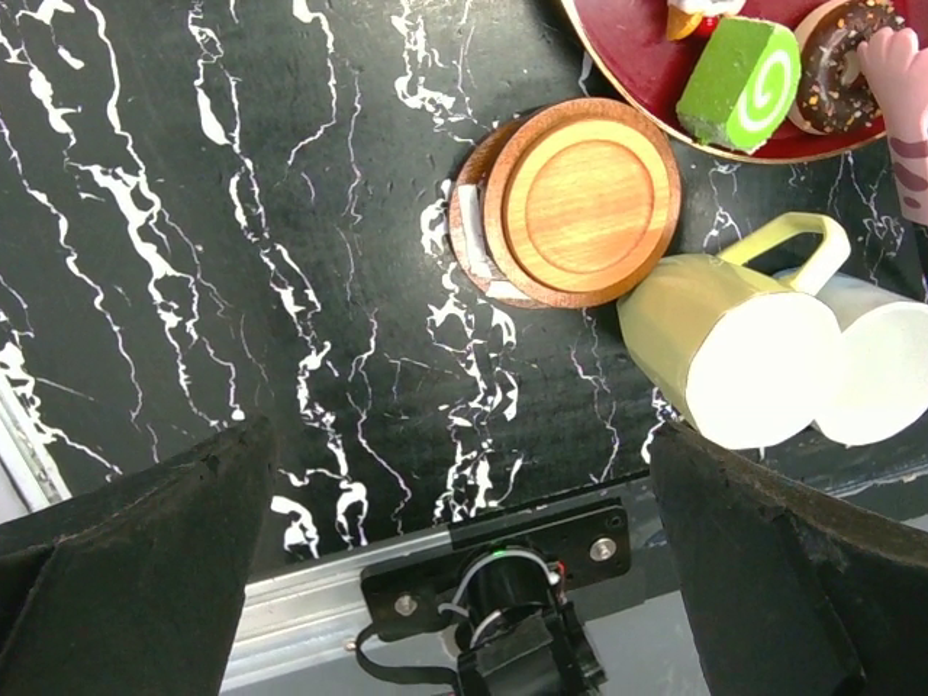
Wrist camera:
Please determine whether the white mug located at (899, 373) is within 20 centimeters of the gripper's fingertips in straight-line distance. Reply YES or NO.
NO
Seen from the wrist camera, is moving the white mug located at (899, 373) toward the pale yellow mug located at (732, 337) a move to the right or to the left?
left
